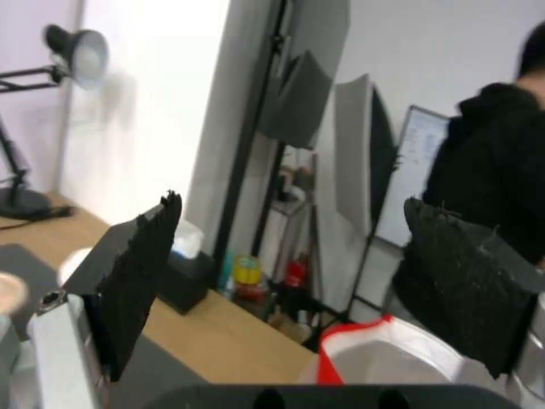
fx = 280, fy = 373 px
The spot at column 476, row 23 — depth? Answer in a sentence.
It's about 2372 mm away.
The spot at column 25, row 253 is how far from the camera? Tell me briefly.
673 mm, roughly.
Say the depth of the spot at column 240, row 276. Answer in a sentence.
Its depth is about 1071 mm.
